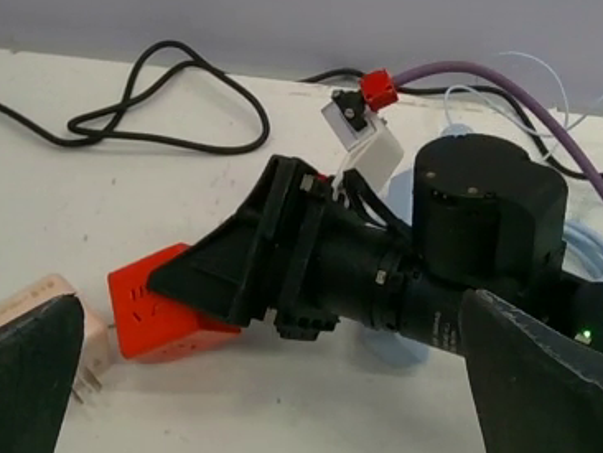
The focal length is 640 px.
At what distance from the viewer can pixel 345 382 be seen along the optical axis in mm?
464

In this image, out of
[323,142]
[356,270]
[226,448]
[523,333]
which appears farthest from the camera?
[323,142]

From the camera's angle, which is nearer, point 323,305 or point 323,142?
point 323,305

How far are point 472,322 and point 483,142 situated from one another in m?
0.185

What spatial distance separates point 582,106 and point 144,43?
503 mm

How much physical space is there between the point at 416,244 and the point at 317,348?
6.95 inches

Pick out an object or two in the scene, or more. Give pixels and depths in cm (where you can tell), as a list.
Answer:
- beige plug (32,305)
- red cube (154,312): 41.5 cm

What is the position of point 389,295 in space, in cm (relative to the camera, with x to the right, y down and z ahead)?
(4.8, 3.7, 34.9)

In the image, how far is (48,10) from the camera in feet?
2.108

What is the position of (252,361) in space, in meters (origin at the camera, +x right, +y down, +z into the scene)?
(-0.035, 0.096, 0.464)

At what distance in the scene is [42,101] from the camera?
59.2cm

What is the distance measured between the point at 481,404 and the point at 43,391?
89mm

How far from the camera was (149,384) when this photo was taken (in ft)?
1.451

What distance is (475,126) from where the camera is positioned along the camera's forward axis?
66.4 cm

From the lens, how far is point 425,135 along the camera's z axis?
0.643 m

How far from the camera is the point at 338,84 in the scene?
2.257 ft

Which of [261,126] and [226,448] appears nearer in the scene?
[226,448]

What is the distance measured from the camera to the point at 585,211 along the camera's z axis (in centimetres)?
61.0
